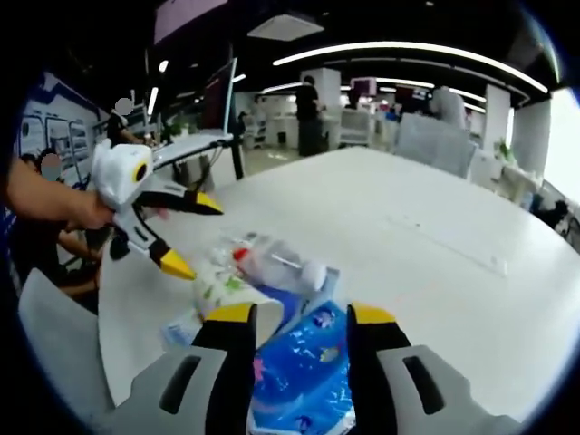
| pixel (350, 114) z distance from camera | 226.1cm. |
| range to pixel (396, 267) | 25.8cm. |
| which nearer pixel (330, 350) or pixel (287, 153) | Pixel (330, 350). |
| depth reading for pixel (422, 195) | 45.8cm. |
